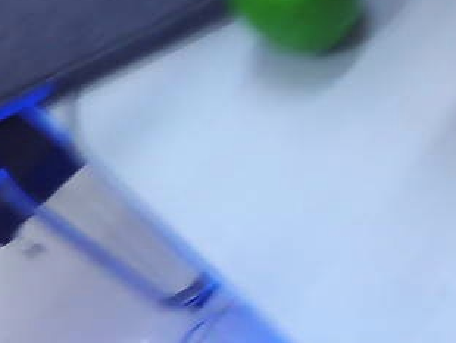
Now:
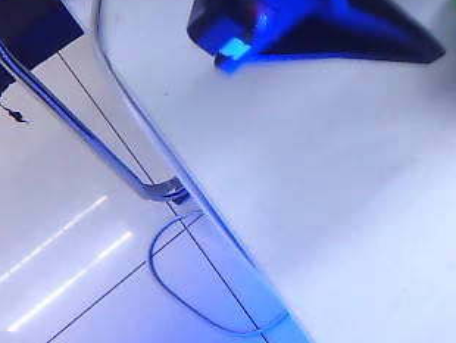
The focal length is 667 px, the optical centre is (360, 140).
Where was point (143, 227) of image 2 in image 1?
[172, 336]
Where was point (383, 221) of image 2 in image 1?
[294, 213]
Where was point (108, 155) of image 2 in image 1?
[126, 270]
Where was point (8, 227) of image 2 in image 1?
out of view
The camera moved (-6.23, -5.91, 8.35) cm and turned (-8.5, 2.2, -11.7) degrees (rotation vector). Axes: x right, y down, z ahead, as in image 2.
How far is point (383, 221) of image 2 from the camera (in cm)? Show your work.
In image 1: (294, 213)
Lens distortion: small
With the camera's turn undone = (294, 213) rotated by (8.5, -2.2, 11.7) degrees = (265, 97)
Disparity in y = 97 - 221 = -124 px
Pixels from centre = 97 - 140 = -43 px
Depth = (focal length * move down - pixels from centre * move ahead) / disparity = (667 * (-5.91) - (-43) * 8.35) / (-124) = (-3941.97 - (-359.05)) / (-124) = -3582.92 / (-124) = 28.9 cm
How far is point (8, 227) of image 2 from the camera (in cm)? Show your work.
In image 1: out of view, so can't triangulate
Depth ≈ 123.1 cm
